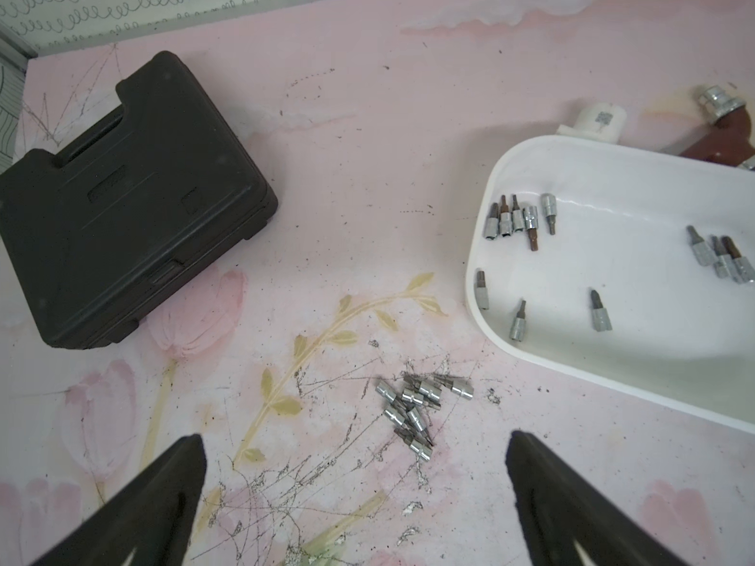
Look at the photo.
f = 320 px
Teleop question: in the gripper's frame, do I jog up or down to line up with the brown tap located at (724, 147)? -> Move up.
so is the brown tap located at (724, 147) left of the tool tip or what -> No
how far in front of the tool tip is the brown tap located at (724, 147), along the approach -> Roughly 22.4 centimeters ahead of the tips.
